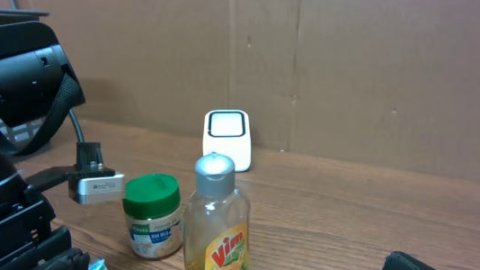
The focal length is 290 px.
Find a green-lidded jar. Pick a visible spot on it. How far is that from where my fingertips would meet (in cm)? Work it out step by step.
Where the fingertips would meet: pixel (243, 265), depth ≈ 9.5 cm
Green-lidded jar: pixel (152, 201), depth ≈ 31.8 cm
Forward = object depth − fingertip depth = 31.8 − 9.5 = 22.3 cm
Right of the fingertips ≈ -10.0 cm
Down from the fingertips ≈ 1.2 cm
Distance = √(forward² + right² + down²) = √(22.3² + (-10.0)² + 1.2²) = 24.5 cm
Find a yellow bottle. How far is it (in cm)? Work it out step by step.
Location: (216, 218)
Opposite edges: (184, 237), (248, 237)
Span in the image = 248 − 184 = 64 px
Real span ≈ 5.4 cm
Depth = focal length × real span ÷ span in the image = 290 × 5.4 ÷ 64 = 24.5 cm
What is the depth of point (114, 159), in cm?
61.4
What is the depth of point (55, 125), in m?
0.220
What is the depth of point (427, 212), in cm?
44.1
